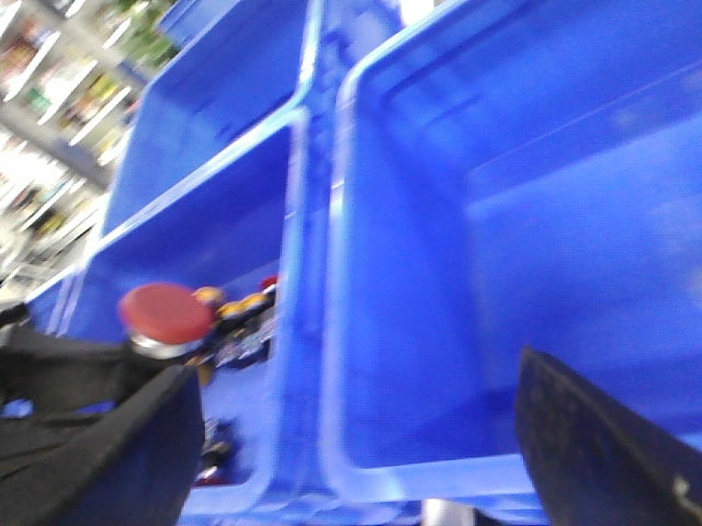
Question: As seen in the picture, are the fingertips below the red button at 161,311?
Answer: yes

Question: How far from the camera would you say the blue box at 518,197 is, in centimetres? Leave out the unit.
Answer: 45.5

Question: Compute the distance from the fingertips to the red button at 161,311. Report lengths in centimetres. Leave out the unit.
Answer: 14.4

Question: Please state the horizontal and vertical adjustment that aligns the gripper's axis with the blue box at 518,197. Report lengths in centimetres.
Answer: 14.2 right; 4.6 down

